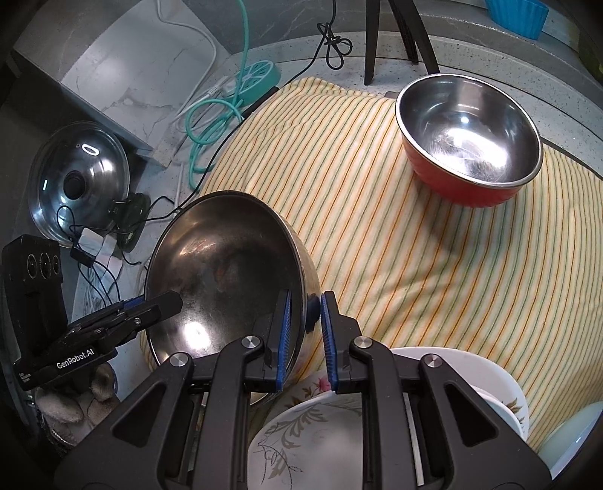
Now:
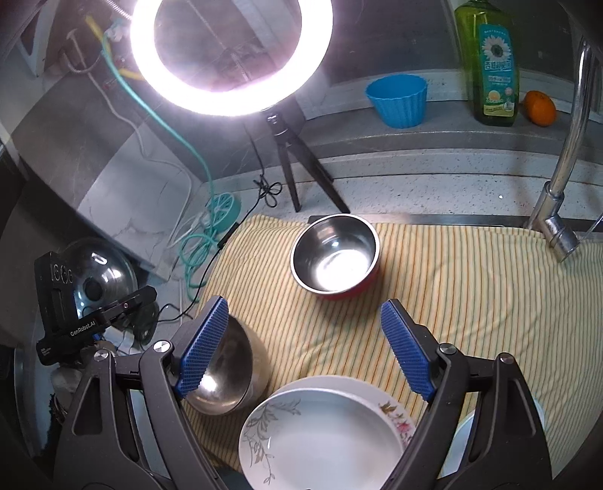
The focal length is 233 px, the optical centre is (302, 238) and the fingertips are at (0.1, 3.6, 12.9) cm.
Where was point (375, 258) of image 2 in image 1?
[537, 162]
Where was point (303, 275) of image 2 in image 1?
[416, 137]
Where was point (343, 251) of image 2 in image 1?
[472, 134]
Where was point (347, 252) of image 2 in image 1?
[477, 137]
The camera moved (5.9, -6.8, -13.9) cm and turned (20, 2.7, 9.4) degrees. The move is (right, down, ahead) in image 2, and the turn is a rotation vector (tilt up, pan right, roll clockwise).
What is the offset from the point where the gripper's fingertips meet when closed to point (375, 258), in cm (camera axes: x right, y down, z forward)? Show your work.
Same point in image 1: (537, 162)
Lens distortion: too large to triangulate
Depth by eye ~ 24.3 cm
Right of the camera ~ 7.9 cm
Down from the camera ~ 2.1 cm
From the fingertips = (right, down, depth) - fingertips = (7.9, 2.1, 24.3) - (0.1, 3.6, 12.9) = (7.8, -1.5, 11.4) cm
If I closed now, would that point be between the fingertips? no
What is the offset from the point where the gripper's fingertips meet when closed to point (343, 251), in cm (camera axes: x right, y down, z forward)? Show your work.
Same point in image 1: (472, 134)
Lens distortion: too large to triangulate
Depth by eye ~ 30.5 cm
Right of the camera = (x - centre x) * depth / focal length = (343 - 302) * 30.5 / 233 = 5.4 cm
Down from the camera = (y - centre y) * depth / focal length = (251 - 238) * 30.5 / 233 = 1.7 cm
From the fingertips = (right, down, depth) - fingertips = (5.4, 1.7, 30.5) - (0.1, 3.6, 12.9) = (5.3, -1.9, 17.6) cm
If I closed now, would that point be between the fingertips? no
